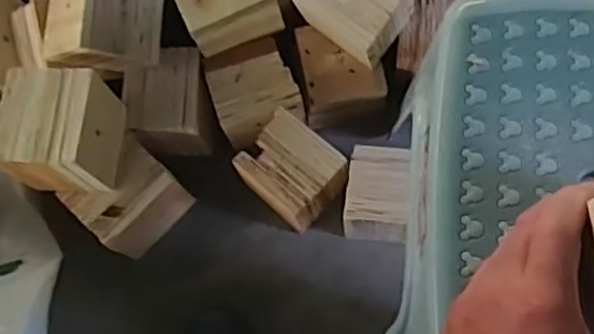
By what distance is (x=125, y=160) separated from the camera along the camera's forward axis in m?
0.739

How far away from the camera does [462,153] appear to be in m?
0.470

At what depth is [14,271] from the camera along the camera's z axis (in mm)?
771

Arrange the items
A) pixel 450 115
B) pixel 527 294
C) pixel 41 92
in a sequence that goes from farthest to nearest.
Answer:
pixel 41 92 > pixel 450 115 > pixel 527 294

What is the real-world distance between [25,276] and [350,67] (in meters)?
0.414

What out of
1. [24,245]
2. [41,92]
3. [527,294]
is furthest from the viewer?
[24,245]

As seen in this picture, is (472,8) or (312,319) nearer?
(472,8)

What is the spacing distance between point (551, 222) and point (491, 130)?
0.114 metres

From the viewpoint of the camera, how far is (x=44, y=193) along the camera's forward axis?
77.9 cm

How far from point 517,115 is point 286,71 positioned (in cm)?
31.9

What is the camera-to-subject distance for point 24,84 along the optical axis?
0.673 metres

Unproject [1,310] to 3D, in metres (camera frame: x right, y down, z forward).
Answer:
(-0.303, 0.148, 0.744)

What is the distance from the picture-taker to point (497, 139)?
18.52 inches

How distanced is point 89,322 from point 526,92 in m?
0.527

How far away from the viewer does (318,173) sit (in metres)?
0.703

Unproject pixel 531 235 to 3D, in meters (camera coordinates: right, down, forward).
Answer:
(0.132, 0.039, 0.382)

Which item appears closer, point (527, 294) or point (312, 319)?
point (527, 294)

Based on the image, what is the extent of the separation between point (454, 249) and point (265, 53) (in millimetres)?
394

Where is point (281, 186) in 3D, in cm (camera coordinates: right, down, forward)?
(-1.4, 1.9, 70.3)

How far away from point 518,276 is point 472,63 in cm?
17.5

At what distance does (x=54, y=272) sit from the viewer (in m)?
0.771

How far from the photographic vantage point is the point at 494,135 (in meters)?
0.472

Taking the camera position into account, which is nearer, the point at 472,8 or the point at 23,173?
the point at 472,8
